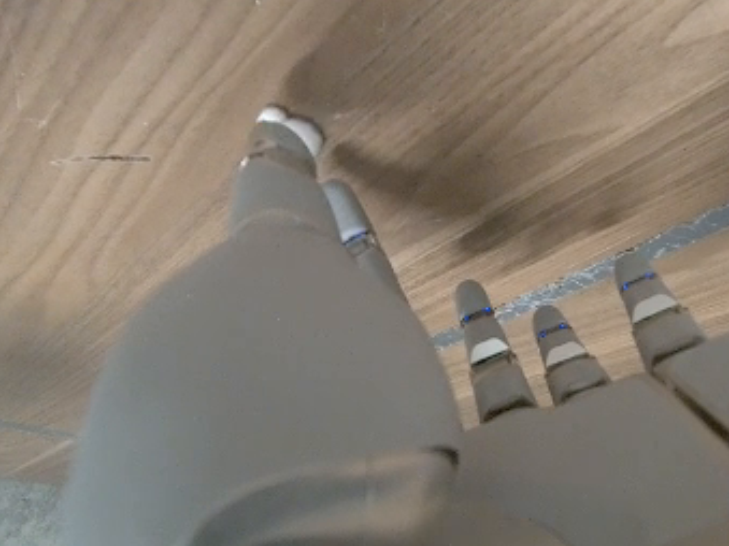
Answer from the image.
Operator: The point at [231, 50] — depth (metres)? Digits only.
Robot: 0.167
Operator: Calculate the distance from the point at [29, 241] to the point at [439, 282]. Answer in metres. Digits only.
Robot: 0.195
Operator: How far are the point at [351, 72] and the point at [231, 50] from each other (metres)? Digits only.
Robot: 0.037
